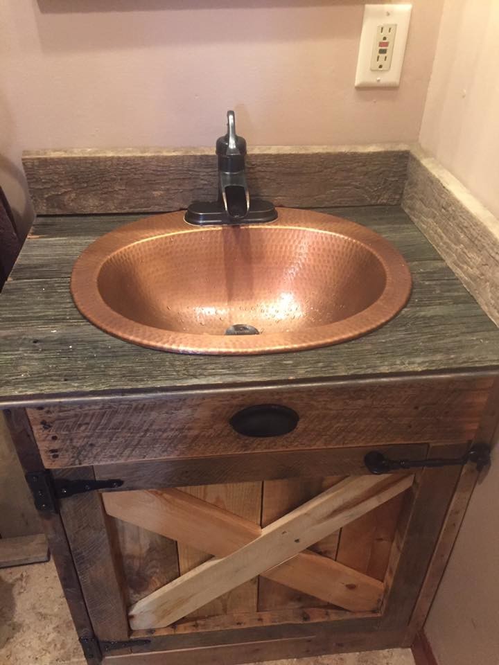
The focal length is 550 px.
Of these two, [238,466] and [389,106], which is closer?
[238,466]

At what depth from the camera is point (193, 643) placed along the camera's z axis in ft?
3.55

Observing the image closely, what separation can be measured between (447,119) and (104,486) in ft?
2.63

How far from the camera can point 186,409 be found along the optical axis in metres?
0.69

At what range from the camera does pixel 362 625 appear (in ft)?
3.60

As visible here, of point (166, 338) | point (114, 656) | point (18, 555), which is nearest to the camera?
point (166, 338)

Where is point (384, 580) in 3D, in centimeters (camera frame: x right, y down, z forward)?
(25, 46, 102)

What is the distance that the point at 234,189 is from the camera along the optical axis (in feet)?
2.97

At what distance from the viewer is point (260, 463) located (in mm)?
788

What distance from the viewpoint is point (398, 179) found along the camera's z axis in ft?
3.39

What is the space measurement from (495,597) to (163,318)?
683 mm

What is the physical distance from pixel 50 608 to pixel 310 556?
0.73 metres

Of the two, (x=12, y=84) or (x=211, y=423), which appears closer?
(x=211, y=423)

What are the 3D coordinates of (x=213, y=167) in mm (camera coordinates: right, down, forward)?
(-64, -297, 983)

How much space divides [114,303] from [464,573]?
29.2 inches

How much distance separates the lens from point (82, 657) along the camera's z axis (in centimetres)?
121

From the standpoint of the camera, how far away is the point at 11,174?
98cm

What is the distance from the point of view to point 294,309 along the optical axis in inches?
37.9

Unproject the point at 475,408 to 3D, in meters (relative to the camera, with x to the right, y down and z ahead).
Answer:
(0.31, 0.10, 0.75)

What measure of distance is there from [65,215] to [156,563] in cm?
64

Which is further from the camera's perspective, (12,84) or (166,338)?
(12,84)

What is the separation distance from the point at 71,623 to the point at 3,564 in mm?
241

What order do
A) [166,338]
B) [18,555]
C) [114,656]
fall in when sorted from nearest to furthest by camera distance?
1. [166,338]
2. [114,656]
3. [18,555]
